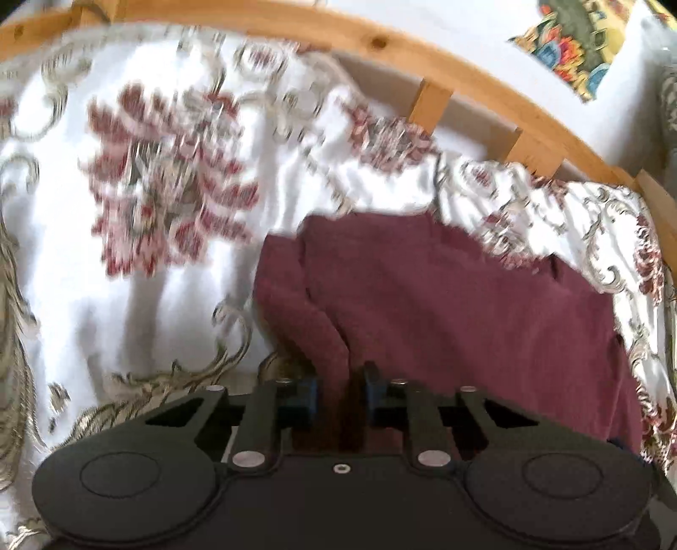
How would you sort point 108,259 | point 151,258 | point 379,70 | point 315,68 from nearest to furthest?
point 108,259 < point 151,258 < point 315,68 < point 379,70

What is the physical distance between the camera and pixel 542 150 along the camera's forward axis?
17.27 inches

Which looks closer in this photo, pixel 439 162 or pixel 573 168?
pixel 439 162

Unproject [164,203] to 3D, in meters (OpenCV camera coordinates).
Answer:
(-0.123, -0.062, 0.188)

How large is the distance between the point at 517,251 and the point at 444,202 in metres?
0.10

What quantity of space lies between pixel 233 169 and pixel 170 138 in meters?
0.06

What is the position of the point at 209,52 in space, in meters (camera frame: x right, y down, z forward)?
(-0.135, -0.245, 0.231)

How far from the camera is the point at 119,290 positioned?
0.15m

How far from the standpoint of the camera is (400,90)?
15.75 inches

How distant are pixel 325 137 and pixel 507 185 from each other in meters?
0.28

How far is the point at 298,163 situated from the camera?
297 mm

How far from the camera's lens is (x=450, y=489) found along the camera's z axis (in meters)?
0.05

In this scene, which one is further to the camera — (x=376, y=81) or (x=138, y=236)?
(x=376, y=81)

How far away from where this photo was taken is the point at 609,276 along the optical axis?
0.35 m

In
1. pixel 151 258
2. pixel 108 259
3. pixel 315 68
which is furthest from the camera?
pixel 315 68

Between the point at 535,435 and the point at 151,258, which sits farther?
the point at 151,258

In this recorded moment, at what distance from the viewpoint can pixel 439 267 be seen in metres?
0.24

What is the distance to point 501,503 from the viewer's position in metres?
0.04

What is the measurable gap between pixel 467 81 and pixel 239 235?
400mm

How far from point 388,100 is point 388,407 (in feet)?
1.52

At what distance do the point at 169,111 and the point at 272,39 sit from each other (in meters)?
0.21

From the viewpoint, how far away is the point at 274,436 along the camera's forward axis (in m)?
0.07

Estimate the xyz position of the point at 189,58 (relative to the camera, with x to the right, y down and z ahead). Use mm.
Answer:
(-147, -225, 215)
